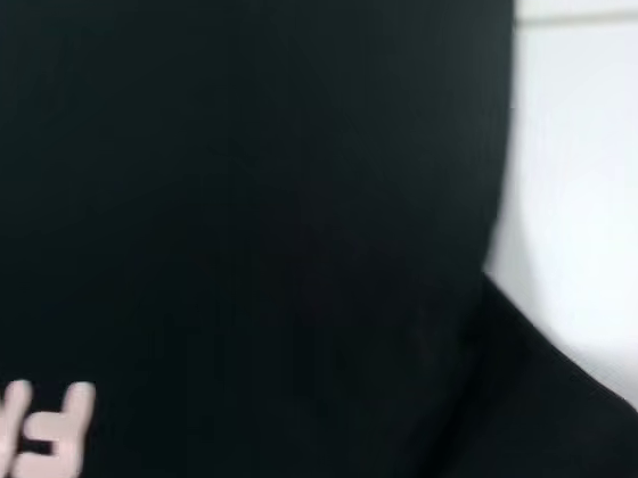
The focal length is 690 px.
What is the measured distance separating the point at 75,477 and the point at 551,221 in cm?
23.1

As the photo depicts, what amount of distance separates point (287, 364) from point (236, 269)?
55mm

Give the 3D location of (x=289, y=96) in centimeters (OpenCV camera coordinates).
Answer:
(-1.5, -7.3, 35.3)

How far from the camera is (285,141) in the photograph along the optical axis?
13.47 inches

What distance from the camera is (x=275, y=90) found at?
35.8 cm

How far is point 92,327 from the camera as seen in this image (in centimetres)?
33.7

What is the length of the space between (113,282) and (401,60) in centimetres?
17.9

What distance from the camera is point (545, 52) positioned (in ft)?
1.024

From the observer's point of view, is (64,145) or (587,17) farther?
(64,145)

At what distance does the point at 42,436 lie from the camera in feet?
1.053

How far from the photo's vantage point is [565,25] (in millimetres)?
314

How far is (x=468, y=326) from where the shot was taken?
0.274 metres

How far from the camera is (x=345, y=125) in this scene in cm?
33.3

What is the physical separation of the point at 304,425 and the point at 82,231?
0.540 ft

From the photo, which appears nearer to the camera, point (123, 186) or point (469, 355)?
point (469, 355)

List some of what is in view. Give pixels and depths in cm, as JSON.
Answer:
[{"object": "shirt", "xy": [253, 189], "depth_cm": 33.8}]

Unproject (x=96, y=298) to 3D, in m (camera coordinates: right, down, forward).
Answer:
(-0.109, 0.029, 0.344)

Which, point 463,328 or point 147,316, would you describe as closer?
point 463,328
